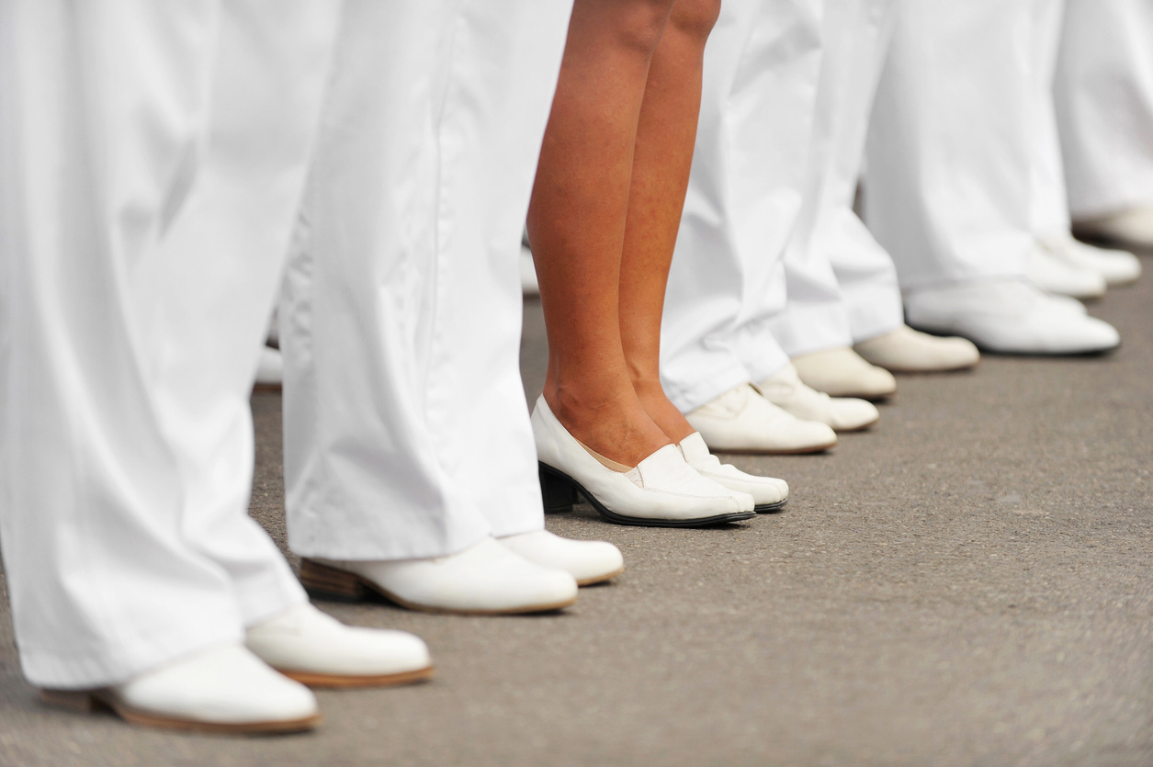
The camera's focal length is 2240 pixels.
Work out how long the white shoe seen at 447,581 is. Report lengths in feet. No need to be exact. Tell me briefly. Roughly 1 foot at its longest.
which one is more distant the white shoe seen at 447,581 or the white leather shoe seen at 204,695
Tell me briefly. The white shoe.
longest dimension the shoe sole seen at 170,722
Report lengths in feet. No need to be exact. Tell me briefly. Around 1 foot long.
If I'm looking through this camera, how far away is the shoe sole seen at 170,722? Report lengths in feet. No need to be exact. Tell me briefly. Depth: 7 feet.
